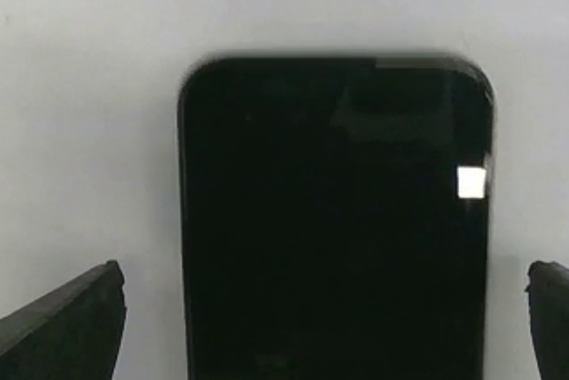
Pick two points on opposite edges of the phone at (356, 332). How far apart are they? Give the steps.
Physical span ≈ 7.1 cm
Opposite edges: (188, 332), (484, 332)
Span in the image = 484 − 188 = 296 px
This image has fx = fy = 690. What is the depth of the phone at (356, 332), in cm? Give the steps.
Depth = focal length × physical span ÷ span in the image = 690 × 7.1 ÷ 296 = 16.6 cm
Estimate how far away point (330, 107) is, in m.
0.151
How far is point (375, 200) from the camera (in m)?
0.155
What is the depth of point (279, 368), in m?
0.165
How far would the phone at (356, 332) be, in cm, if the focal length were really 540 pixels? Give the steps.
Depth = focal length × physical span ÷ span in the image = 540 × 7.1 ÷ 296 = 13.0 cm
